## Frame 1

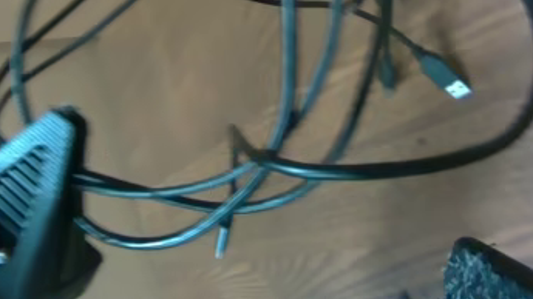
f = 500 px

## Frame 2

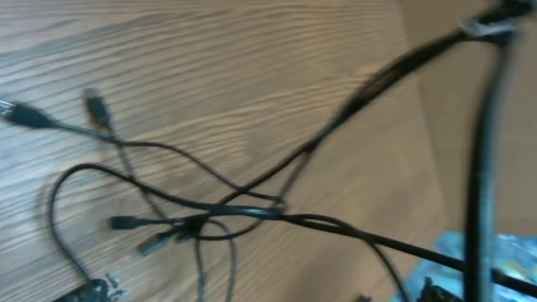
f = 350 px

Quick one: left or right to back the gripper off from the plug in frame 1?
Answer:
left
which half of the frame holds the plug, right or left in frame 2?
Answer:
left
